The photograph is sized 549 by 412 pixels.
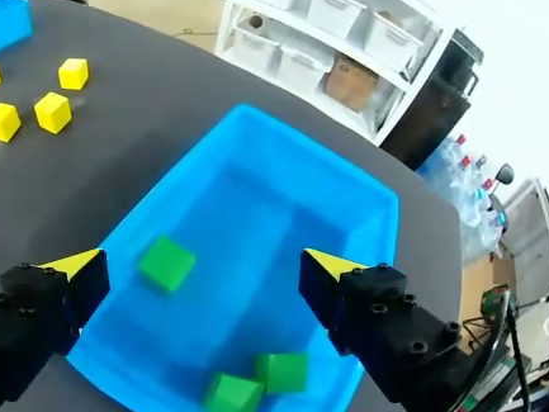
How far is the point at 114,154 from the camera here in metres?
0.226

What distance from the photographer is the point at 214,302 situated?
0.195m

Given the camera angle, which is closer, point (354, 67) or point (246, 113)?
point (246, 113)

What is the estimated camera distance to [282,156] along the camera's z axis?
0.236 meters

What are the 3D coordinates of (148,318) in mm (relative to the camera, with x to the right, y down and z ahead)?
(-85, 87, 169)

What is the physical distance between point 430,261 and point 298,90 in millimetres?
1351

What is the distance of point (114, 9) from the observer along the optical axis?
5.243ft

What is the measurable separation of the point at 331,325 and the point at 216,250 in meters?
0.142

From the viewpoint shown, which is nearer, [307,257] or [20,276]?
[20,276]

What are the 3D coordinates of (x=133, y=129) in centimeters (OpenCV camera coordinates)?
(-14.8, -7.9, 24.8)

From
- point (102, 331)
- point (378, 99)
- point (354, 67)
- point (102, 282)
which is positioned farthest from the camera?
point (378, 99)

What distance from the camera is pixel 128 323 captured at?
0.160m

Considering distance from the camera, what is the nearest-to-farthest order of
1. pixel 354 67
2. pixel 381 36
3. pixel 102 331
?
1. pixel 102 331
2. pixel 381 36
3. pixel 354 67

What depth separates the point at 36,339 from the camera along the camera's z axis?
1.70 inches

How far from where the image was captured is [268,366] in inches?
6.10

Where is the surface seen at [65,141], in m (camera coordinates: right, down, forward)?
(-0.212, -0.060, 0.208)

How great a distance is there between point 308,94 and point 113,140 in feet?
4.519

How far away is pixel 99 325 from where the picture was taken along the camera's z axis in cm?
15.0

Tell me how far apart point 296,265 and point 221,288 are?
0.228 ft

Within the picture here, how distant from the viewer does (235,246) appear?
0.225m

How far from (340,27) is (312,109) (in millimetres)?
1056

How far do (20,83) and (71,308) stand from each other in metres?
0.368

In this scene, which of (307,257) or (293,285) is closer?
(307,257)
